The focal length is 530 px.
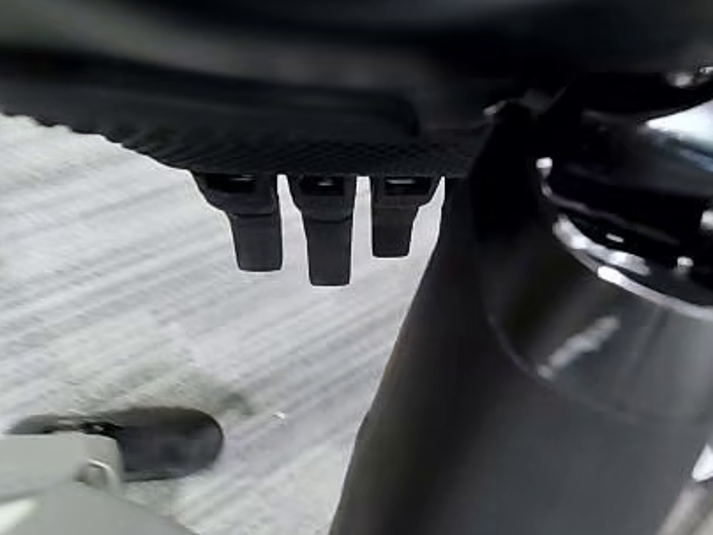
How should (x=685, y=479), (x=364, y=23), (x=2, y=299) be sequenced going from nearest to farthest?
1. (x=364, y=23)
2. (x=685, y=479)
3. (x=2, y=299)

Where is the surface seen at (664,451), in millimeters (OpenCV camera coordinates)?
(42, 25, 71)

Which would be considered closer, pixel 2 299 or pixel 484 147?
pixel 484 147

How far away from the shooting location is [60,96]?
0.218ft

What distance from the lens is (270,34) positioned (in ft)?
0.187

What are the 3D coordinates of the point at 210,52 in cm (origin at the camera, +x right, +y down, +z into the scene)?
(-1.6, -2.4, 6.0)

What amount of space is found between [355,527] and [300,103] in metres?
0.076

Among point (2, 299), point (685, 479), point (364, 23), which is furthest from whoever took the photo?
point (2, 299)

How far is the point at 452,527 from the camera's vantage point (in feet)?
0.272

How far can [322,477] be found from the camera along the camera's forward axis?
25.85 inches

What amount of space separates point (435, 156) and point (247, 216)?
72 millimetres

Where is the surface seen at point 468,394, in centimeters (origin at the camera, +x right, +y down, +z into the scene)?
(1.7, 1.9, 8.1)

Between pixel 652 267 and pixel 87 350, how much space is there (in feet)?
2.039

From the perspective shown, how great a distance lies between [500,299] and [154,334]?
0.592 metres

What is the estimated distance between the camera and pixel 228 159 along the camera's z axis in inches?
3.36

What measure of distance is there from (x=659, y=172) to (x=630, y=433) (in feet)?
0.116

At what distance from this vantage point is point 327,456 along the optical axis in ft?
2.165

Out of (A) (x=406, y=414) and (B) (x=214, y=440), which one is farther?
(B) (x=214, y=440)

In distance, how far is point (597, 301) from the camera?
0.218 ft

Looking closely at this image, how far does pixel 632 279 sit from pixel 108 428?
580mm

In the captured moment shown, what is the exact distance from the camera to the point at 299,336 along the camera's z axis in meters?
0.663

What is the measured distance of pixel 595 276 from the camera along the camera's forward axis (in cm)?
6.5

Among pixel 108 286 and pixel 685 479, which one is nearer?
pixel 685 479
